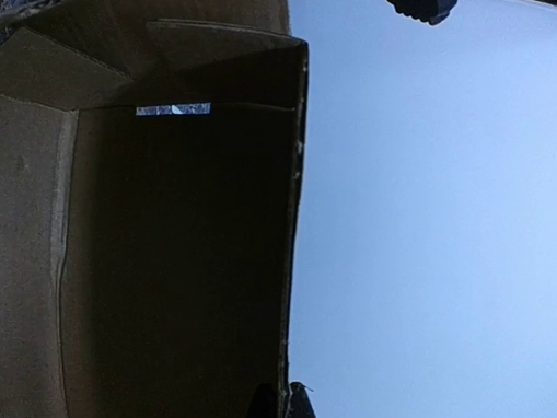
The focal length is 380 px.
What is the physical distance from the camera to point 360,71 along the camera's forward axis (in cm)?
66.2

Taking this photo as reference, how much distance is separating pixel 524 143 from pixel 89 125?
0.73 m

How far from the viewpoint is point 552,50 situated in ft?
1.99

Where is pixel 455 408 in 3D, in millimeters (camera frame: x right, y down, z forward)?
(345, 389, 604)

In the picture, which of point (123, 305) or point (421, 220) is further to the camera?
point (421, 220)

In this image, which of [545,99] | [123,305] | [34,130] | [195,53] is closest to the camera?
[195,53]

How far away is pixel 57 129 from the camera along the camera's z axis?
0.13m

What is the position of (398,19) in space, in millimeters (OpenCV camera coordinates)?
(240, -379, 657)

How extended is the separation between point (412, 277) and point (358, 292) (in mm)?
100

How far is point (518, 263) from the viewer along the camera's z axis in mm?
603

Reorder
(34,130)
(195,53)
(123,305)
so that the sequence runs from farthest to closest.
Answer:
(123,305) → (34,130) → (195,53)

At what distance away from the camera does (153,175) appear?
0.440 feet

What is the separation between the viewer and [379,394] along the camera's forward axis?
627 mm

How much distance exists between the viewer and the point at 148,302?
0.14 metres

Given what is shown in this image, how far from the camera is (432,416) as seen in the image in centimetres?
60.9

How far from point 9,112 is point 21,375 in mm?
98

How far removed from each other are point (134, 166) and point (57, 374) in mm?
96

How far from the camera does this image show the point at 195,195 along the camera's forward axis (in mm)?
131

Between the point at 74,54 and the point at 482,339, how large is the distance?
73.8 centimetres

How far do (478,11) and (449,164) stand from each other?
352 millimetres

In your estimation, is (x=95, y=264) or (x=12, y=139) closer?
(x=12, y=139)

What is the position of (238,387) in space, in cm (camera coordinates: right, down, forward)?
(-1.4, 6.4, 12.3)

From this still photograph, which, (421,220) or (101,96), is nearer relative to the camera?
(101,96)
